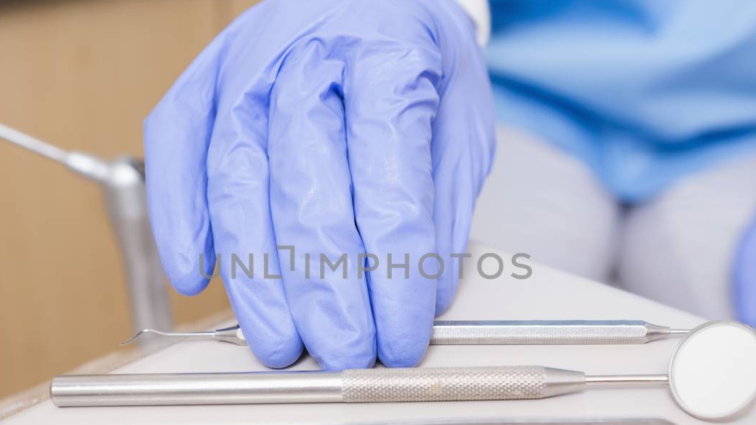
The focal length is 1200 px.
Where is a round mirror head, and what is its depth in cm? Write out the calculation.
Location: (718, 370)
Edges: (682, 408), (755, 330)
Apparent size = sqrt((755 - 682)^2 + (408 - 330)^2) = 107 px
Actual size ≈ 2.3 cm
Distance = focal length * actual size / apparent size = 1200 * 2.3 / 107 = 25.8 cm
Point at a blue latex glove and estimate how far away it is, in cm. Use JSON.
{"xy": [326, 168], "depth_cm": 29.8}
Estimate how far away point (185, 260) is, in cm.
31.2
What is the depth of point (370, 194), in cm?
30.0
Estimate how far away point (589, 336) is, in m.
0.287
